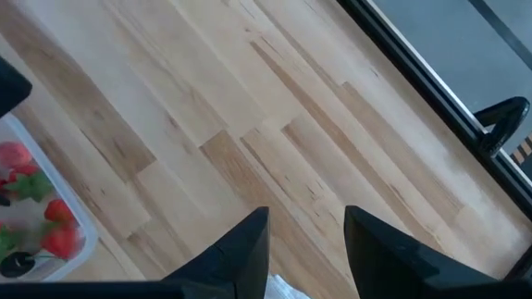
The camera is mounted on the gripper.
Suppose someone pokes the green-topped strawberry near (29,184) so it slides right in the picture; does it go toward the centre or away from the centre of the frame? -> toward the centre
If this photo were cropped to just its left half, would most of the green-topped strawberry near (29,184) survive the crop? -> yes
